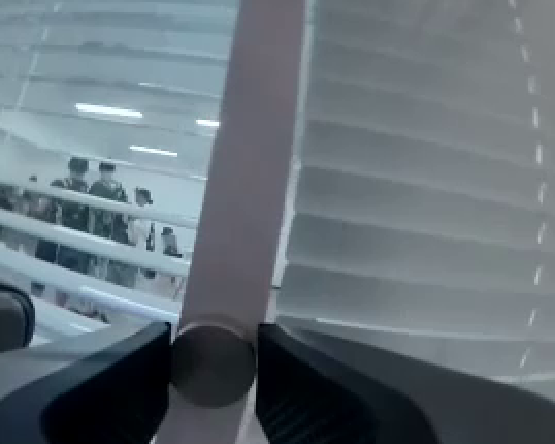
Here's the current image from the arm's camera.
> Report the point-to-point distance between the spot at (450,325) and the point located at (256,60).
~15.6 cm.
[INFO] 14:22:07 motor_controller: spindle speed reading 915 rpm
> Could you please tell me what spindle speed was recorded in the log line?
The recorded spindle speed was 915 rpm.
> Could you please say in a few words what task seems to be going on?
Gripping a round, knob-like object
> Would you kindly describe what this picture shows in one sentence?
A gripper with dark fingertips is at a round knob-like object in front of a pale vertical bar, with slatted blinds on both sides and several people visible through the slats on the left.
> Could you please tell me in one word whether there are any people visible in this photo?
Yes
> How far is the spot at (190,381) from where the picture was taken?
~11.3 cm.
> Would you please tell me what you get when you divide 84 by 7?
It is 12
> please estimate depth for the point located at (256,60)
~12.1 cm.
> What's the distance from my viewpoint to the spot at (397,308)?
~14.9 cm.
